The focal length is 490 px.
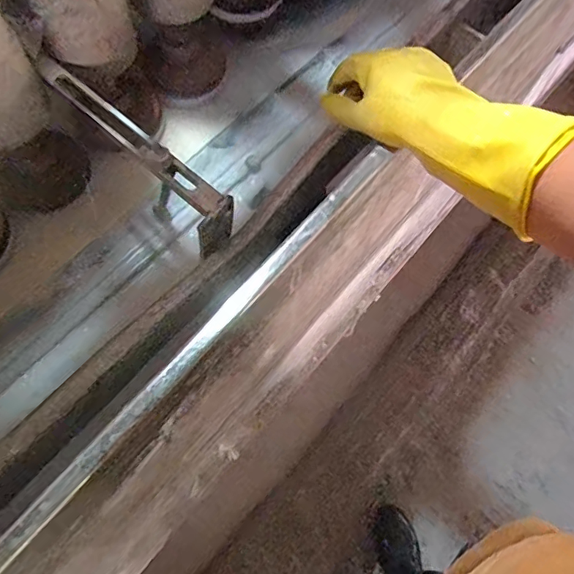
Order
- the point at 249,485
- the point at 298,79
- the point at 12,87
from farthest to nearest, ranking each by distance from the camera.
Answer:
the point at 249,485, the point at 298,79, the point at 12,87

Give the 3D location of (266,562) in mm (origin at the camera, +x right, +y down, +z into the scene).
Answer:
(-44, 597, 1062)

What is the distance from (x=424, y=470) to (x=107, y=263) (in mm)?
942

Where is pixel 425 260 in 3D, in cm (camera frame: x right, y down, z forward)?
(36.3, -7.0, 129.2)

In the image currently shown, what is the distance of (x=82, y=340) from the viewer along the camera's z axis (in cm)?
64.1

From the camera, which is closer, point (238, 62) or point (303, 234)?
point (303, 234)

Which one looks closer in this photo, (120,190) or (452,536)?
(120,190)

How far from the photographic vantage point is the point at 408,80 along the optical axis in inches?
16.95

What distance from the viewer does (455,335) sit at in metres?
1.274

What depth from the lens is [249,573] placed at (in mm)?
1039

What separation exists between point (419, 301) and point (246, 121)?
2.408 feet

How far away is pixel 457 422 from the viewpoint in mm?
1244

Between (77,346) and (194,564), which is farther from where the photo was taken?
(194,564)

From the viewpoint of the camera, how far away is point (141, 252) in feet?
2.178

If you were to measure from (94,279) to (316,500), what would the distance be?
781 mm

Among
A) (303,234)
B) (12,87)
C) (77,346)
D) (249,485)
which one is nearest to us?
(303,234)

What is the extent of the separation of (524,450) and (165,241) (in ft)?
3.483

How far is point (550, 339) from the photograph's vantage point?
4.215 feet

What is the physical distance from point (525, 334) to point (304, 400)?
0.612 meters

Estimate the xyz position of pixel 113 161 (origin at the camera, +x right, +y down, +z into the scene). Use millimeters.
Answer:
(-229, -166, 650)

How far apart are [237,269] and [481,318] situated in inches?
37.72

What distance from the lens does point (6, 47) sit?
0.460 metres

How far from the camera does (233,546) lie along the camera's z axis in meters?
1.050
